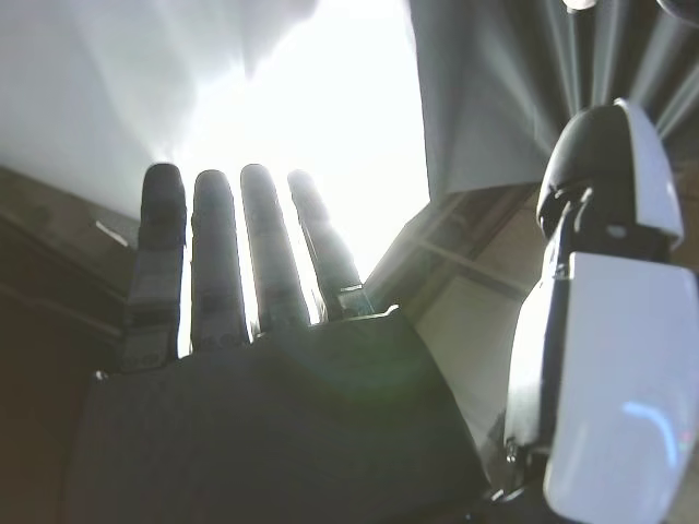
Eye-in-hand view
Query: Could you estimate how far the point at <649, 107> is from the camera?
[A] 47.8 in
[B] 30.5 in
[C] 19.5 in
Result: B
